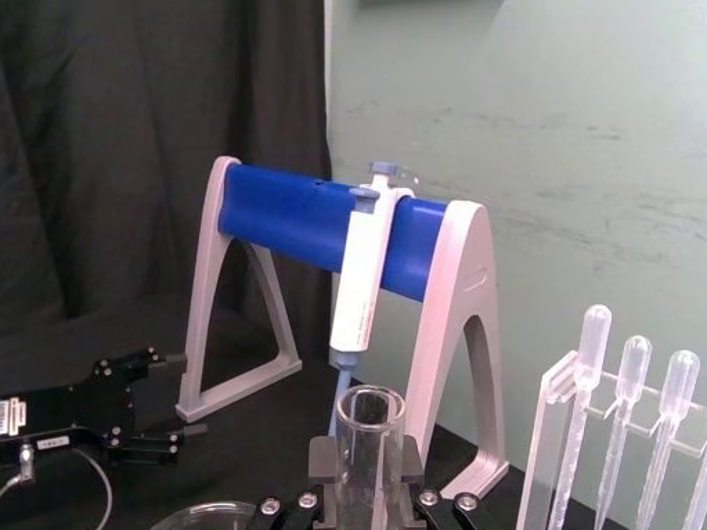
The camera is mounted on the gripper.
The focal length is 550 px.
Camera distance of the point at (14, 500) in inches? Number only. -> 18.3
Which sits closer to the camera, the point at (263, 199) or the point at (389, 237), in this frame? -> point at (389, 237)
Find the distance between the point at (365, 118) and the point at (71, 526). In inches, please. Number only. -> 29.3
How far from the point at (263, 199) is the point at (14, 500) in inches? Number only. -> 13.9
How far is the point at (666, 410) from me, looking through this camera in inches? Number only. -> 12.2
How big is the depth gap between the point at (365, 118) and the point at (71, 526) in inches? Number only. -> 20.0
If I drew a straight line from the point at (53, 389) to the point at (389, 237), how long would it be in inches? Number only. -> 11.4
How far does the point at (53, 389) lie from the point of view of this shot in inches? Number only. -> 16.3
